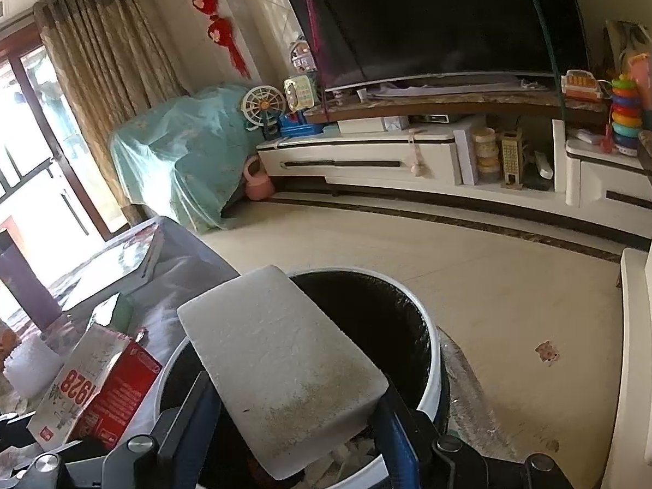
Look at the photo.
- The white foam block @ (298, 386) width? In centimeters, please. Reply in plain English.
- The span of the white foam block @ (298, 386) from edge to edge is 4.8 cm.
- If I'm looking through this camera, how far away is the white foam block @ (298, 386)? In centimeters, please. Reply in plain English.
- The estimated depth of the white foam block @ (298, 386) from the camera is 10.6 cm.
